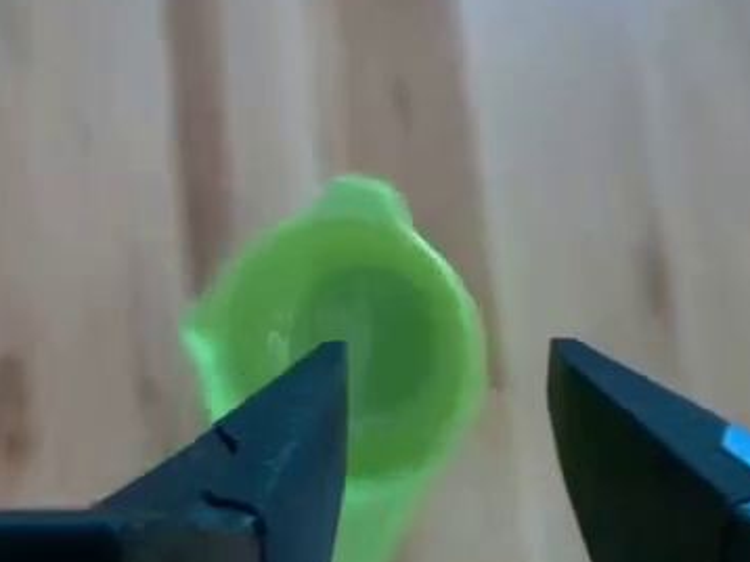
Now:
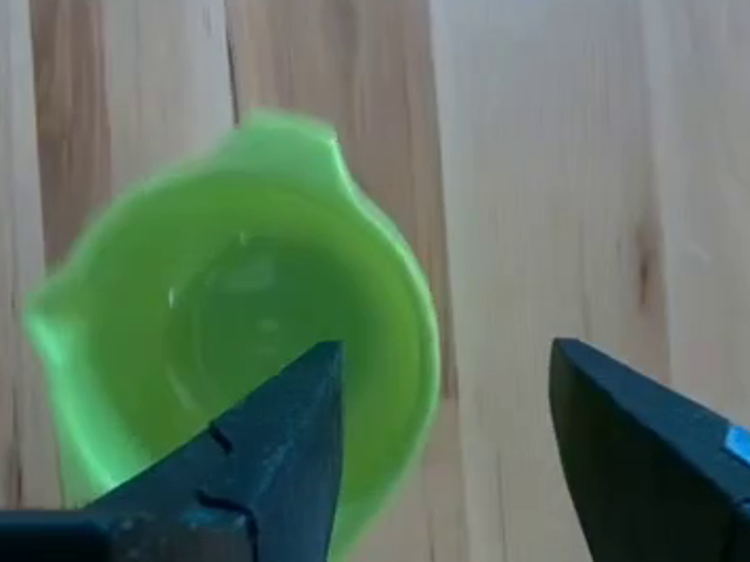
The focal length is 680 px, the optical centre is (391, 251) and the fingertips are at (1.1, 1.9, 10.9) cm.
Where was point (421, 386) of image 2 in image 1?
[460, 381]
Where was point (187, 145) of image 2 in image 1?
[290, 206]
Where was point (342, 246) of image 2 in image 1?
[403, 272]
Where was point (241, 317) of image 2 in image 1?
[338, 330]
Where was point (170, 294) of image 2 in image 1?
[285, 313]
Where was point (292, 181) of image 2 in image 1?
[360, 224]
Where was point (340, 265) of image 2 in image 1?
[405, 286]
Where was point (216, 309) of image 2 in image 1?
[322, 323]
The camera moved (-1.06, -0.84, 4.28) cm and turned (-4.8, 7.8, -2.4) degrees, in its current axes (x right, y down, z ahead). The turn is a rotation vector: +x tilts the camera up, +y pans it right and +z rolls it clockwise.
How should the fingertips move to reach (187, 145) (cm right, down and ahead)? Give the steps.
In image 1: (290, 206)
Lens distortion: small
Corrected for the turn = (290, 206) rotated by (4.8, -7.8, 2.4) degrees = (195, 140)
Shift in x = 195 − 187 = 8 px, too small to triangulate
Depth ≈ 14.7 cm
Right of the camera = (x − centre x) × depth ÷ focal length = (187 − 391) × 14.7 ÷ 680 = -4.4 cm
Down from the camera = (y − centre y) × depth ÷ focal length = (145 − 251) × 14.7 ÷ 680 = -2.3 cm
Offset = (right, down, depth) − fingertips = (-4.4, -2.3, 14.7) − (1.1, 1.9, 10.9) = (-5.5, -4.2, 3.8) cm
Between the fingers? no
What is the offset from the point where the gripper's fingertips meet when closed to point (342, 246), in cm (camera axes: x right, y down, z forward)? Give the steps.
In image 1: (403, 272)
Lens distortion: small
Corrected for the turn = (403, 272) rotated by (4.8, -7.8, 2.4) degrees = (310, 213)
Shift in y = 213 − 246 = -33 px
Pixels from centre = 213 − 251 = -38 px
Depth = (focal length × move down − pixels from centre × move ahead) ÷ shift = (680 × (-0.84) − (-38) × 4.28) ÷ (-33) = (-571.2 − (-162.64)) ÷ (-33) = -408.56 ÷ (-33) = 12.4 cm
Right of the camera = (x − centre x) × depth ÷ focal length = (342 − 391) × 12.4 ÷ 680 = -0.9 cm
Down from the camera = (y − centre y) × depth ÷ focal length = (246 − 251) × 12.4 ÷ 680 = -0.1 cm
Offset = (right, down, depth) − fingertips = (-0.9, -0.1, 12.4) − (1.1, 1.9, 10.9) = (-2.0, -2.0, 1.5) cm
Between the fingers? no
